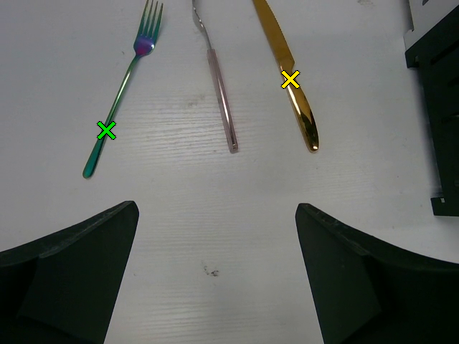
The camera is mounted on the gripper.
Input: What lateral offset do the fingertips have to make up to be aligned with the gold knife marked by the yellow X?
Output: right: 76 millimeters
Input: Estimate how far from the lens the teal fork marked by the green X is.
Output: 310 millimeters
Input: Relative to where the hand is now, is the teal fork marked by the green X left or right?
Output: left
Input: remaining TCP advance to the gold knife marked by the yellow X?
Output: 201 millimeters
